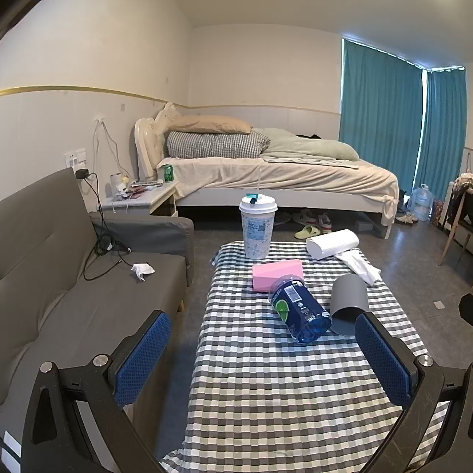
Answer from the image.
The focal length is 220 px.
- Where, right or left, would the paper towel roll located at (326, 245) be in a left-right mirrored copy of the picture?
- Left
- Would the blue bottle located at (306, 319) need a longer hook than the paper towel roll to pull it in to the camera?
- No
- To touch the cup, would the camera have to travel farther than the blue bottle located at (306, 319) is from it?
- Yes
- Because of the paper towel roll, which side of the frame is the safe lane, left or right?
- Left
- Which side of the photo, bottom or top, should a crop start from so that the paper towel roll disappears before the blue bottle located at (306, 319)?
- Top
